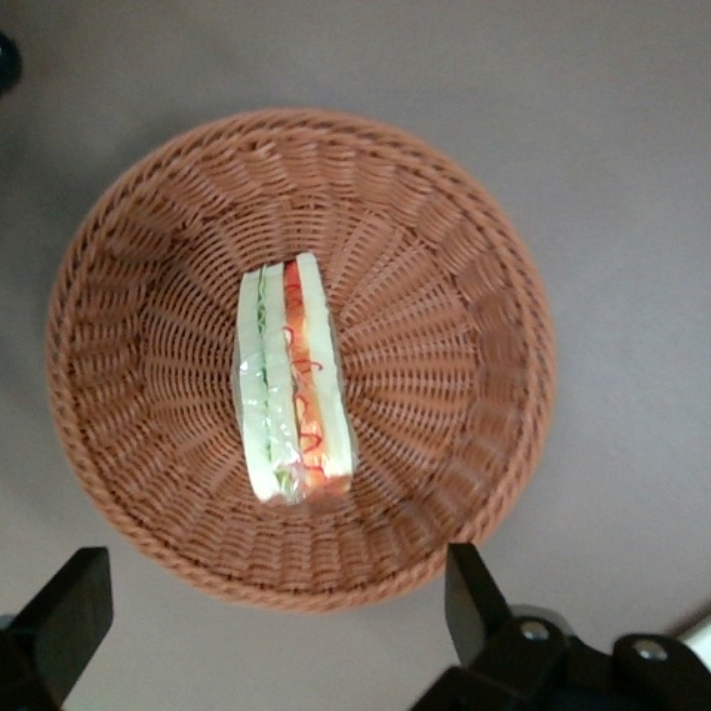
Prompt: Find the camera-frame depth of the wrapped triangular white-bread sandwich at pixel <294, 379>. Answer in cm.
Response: That's 30.7 cm.

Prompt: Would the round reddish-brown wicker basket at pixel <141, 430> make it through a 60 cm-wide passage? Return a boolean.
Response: true

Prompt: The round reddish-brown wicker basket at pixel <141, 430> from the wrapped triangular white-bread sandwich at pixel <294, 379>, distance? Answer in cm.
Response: Roughly 13.3 cm.

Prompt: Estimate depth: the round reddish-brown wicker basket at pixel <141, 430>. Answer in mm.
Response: Estimated at 377 mm.

